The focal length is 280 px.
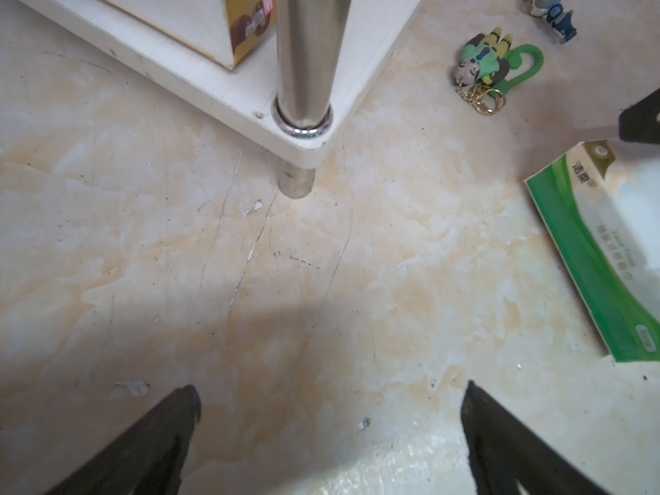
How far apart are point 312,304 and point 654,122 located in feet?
0.71

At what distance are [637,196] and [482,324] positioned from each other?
0.12 metres

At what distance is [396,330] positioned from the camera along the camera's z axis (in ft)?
0.59

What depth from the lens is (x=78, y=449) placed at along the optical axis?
134mm

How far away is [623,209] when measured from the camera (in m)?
0.17

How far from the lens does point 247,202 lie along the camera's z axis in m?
0.19

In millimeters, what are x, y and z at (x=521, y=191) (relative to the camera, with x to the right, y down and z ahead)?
(160, -44, 235)

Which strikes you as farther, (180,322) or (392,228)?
(392,228)

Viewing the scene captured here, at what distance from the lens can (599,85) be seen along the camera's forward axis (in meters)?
0.30

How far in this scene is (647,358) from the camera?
17.5 centimetres

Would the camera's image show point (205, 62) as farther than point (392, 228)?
No

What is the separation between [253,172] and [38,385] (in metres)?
0.16

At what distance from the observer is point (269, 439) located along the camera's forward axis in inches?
5.87

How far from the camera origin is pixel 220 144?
19.8 cm

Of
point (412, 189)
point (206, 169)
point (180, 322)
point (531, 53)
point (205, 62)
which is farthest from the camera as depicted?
point (531, 53)

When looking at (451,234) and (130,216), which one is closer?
(130,216)

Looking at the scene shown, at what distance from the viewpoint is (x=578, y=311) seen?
0.21m

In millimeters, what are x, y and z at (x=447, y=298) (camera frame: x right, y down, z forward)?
(80, 32, 193)

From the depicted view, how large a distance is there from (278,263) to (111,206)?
0.357 ft

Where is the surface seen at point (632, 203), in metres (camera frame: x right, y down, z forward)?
(0.186, -0.026, 0.173)

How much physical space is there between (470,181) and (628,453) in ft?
0.64

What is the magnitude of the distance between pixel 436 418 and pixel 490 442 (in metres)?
0.10

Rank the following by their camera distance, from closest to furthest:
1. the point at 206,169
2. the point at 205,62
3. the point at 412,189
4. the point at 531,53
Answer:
the point at 205,62
the point at 206,169
the point at 412,189
the point at 531,53
